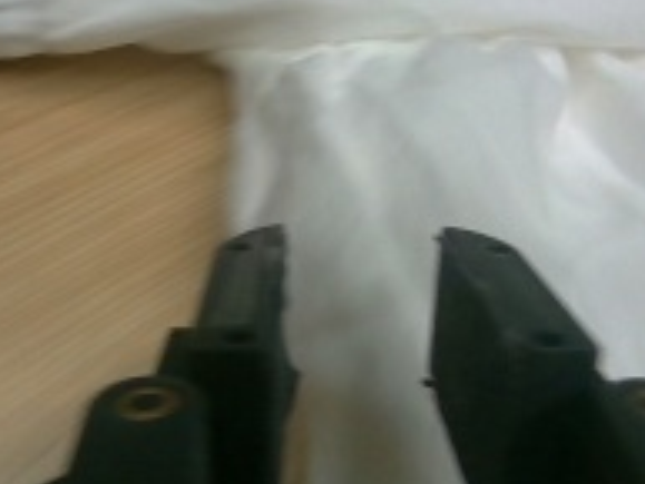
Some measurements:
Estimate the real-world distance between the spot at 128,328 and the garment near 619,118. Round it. Around 6 inches.
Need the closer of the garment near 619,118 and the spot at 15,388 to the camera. The spot at 15,388.
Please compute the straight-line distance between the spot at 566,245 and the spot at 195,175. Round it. Around 4 inches.
